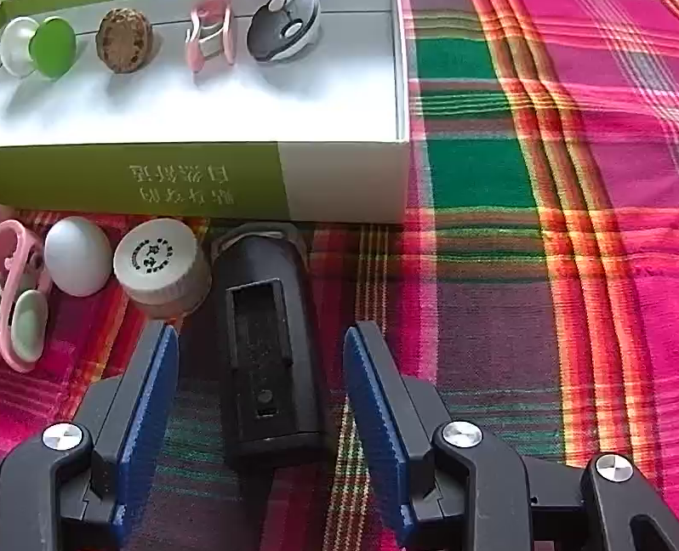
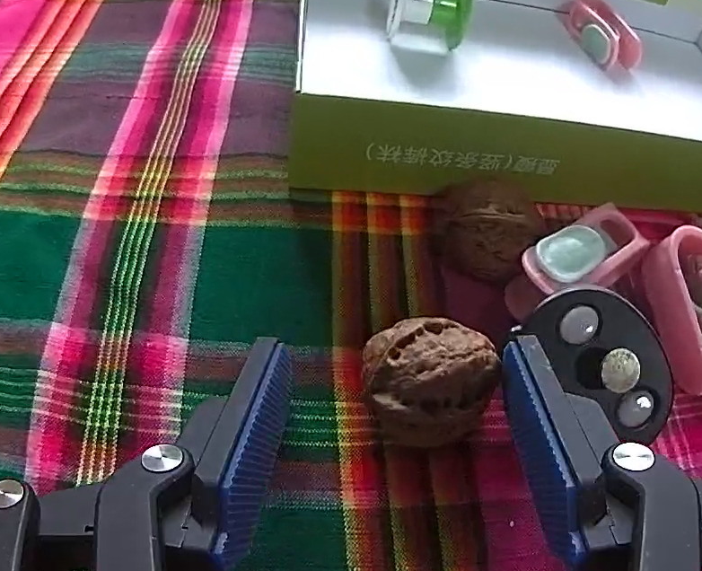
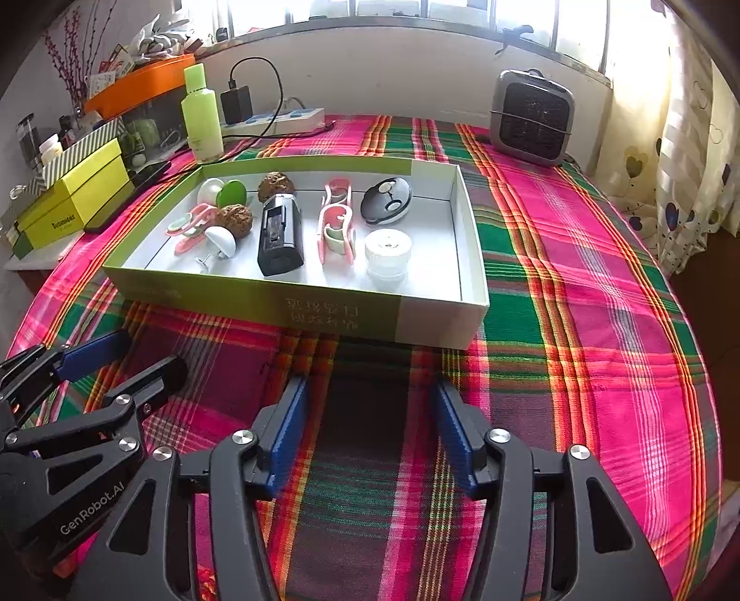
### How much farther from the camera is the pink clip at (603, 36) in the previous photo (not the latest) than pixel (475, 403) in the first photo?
84 mm

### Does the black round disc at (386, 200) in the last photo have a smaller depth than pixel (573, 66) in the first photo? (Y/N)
Y

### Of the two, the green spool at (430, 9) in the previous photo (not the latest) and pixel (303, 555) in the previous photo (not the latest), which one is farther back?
The green spool at (430, 9) in the previous photo (not the latest)

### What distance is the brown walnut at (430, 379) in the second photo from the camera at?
112 mm

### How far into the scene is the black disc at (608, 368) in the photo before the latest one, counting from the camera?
117 mm

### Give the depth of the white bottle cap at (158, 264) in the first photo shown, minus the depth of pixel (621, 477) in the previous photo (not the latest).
72 mm

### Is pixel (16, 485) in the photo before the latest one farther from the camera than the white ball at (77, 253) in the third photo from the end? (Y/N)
N

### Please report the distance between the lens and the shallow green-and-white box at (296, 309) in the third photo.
130 mm

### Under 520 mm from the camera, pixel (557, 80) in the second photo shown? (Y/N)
Y

